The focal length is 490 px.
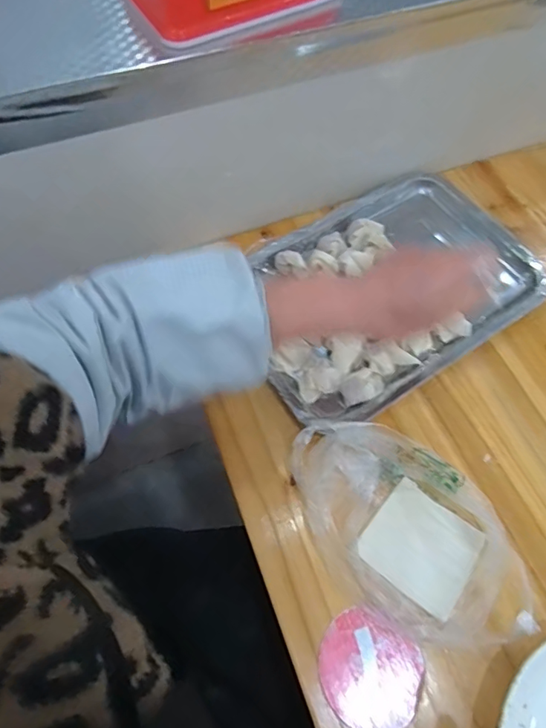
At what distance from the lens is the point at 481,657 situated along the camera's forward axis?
381 millimetres

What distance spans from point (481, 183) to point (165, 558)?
54.1 cm

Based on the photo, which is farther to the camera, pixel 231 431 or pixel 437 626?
pixel 231 431

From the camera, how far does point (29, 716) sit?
0.206m

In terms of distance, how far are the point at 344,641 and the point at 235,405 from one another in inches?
7.73

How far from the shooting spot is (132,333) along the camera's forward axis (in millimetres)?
318

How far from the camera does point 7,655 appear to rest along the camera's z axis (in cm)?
19.7

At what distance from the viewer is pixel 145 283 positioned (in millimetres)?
335

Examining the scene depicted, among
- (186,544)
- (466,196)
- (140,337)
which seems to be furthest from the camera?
(466,196)

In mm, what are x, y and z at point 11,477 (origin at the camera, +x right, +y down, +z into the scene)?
(-118, 50, 231)

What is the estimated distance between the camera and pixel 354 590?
394 millimetres

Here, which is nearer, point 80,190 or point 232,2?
point 232,2

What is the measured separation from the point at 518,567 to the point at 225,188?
423 mm

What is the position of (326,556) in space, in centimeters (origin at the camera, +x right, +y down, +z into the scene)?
(4.2, 14.8, 40.2)

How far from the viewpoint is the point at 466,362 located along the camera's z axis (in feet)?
1.529

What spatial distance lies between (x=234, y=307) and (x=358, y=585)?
0.763 ft

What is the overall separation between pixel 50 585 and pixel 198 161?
385 millimetres

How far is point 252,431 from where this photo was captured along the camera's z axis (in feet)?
1.449

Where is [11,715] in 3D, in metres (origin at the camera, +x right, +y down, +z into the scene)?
(-0.097, 0.130, 0.199)

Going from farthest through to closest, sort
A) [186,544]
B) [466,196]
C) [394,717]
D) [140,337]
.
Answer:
[466,196], [186,544], [394,717], [140,337]

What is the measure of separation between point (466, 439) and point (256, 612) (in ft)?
0.818

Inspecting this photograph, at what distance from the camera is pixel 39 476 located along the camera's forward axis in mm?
239

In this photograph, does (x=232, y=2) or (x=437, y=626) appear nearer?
(x=232, y=2)
